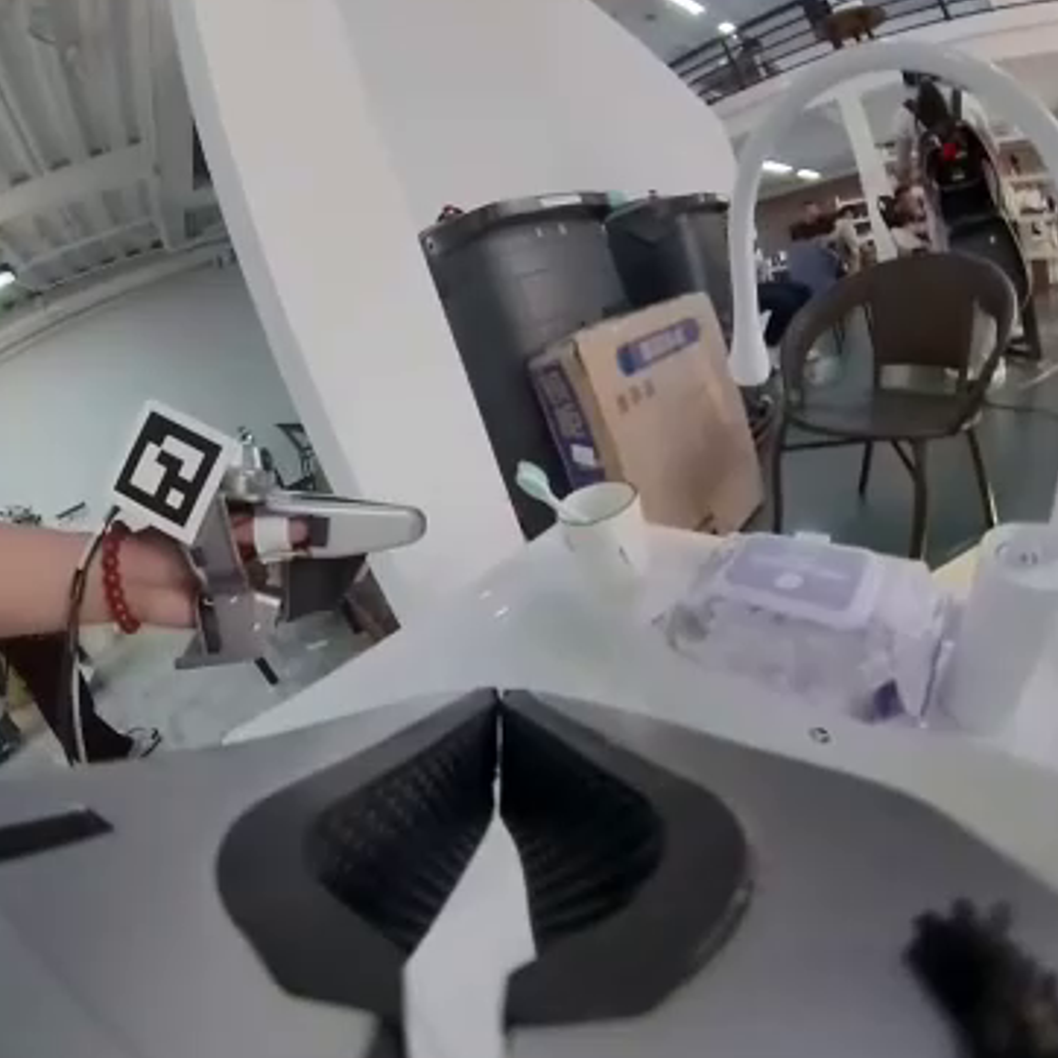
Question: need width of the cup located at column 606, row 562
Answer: Roughly 7.4 cm

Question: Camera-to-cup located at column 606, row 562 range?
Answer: Roughly 38.1 cm

